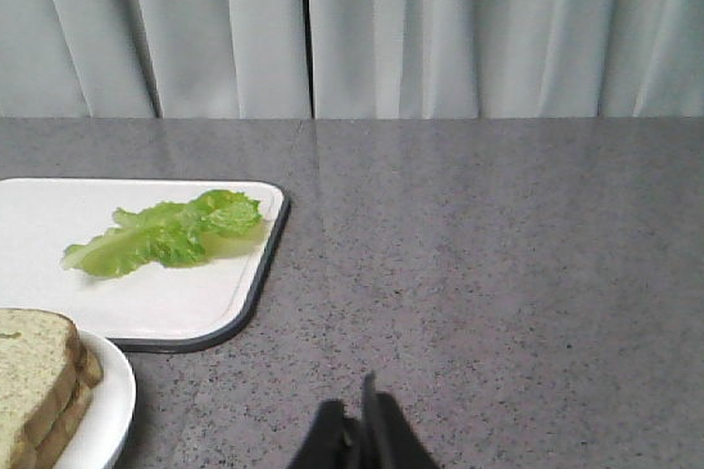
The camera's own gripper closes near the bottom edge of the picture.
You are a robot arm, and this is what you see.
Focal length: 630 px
In the gripper's forward direction, the gap from the tips to the bread located at 19,372 measures 0.209 meters.
Measured sideways from the fingers, the position of the bread located at 19,372 is 0.184 meters left.
